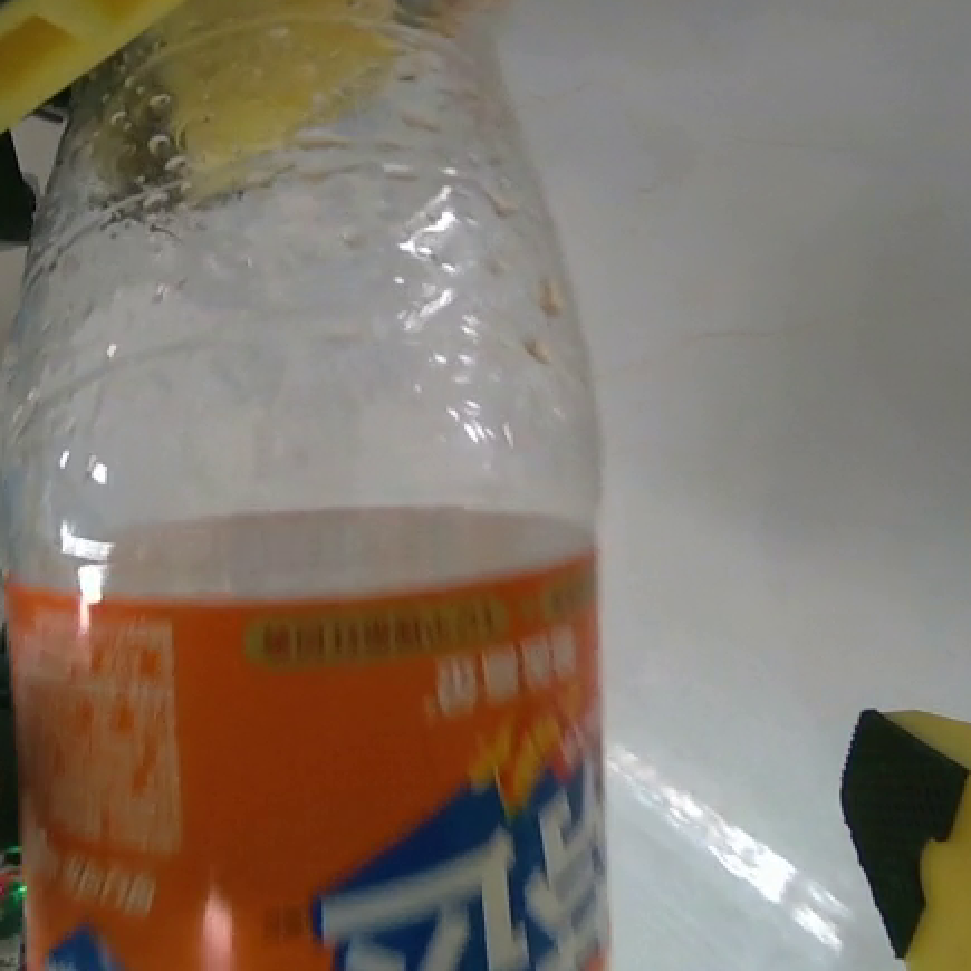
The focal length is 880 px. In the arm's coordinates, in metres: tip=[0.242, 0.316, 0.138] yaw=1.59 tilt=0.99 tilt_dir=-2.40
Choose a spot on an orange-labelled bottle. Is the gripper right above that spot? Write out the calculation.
Orange-labelled bottle: at (297, 748)
Where the gripper would land: (419, 748)
Gap right in the image ≈ 0.008 m (as if seen from straight overhead; perspective puts the point's pixel left of the landing spot)
Gap up in the image ≈ 0.003 m
Image right, in the arm's axes = (cos(yaw), sin(yaw)) = (cos(1.59), sin(1.59)) = (-0.019, 1.000)
Image up, in the arm's axes = (-sin(yaw), cos(yaw)) = (-1.000, -0.019)
Move = gap right × image right + gap up × image up = 0.008 × (-0.019, 1.000) + 0.003 × (-1.000, -0.019) = (-0.003, 0.008) m
Goal = tip + move = (0.242, 0.316) + (-0.003, 0.008) = (0.239, 0.324) m
Distance to move = √((-0.003)² + 0.008²) = 0.009 m
Lined up (within 0.02 m)? 0.009 < 0.02, so yes
